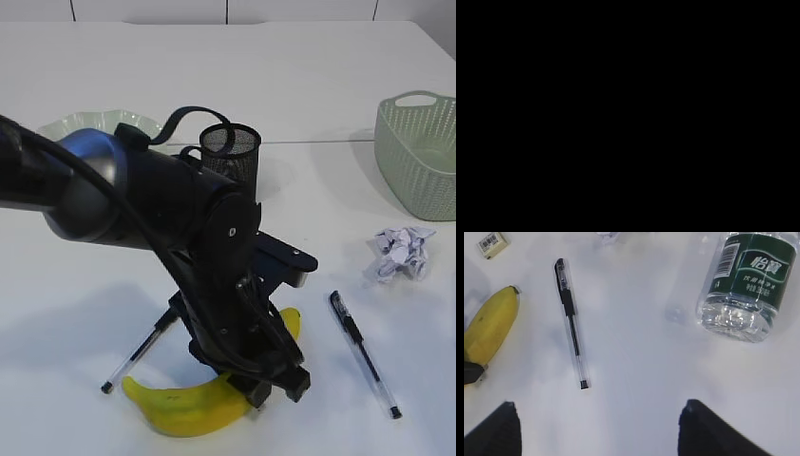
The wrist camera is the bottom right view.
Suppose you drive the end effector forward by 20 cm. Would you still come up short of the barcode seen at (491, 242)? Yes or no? Yes.
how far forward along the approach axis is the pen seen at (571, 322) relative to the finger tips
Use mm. 250 mm.
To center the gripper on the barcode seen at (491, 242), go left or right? Left.
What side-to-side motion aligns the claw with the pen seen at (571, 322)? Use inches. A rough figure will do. Left by 1 in.
